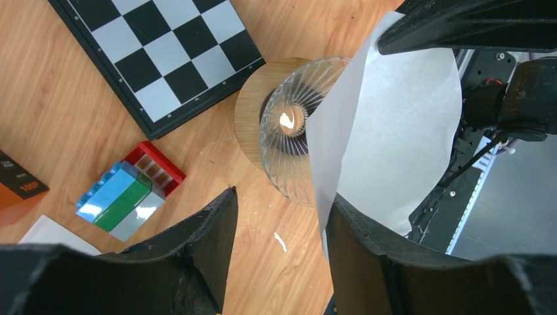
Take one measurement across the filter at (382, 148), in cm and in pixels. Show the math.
Actual span ≈ 8.2 cm
Edges: (321, 104), (434, 186)
Span in pixels = √((434 − 321)² + (186 − 104)²) = 140 px
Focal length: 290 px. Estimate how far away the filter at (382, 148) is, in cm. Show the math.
Depth = focal length × actual span / span in pixels = 290 × 8.2 / 140 = 17.0 cm
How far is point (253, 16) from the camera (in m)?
0.355
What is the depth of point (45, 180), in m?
0.327
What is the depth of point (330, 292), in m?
0.425
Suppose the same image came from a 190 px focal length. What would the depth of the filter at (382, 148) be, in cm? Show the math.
Depth = focal length × actual span / span in pixels = 190 × 8.2 / 140 = 11.1 cm
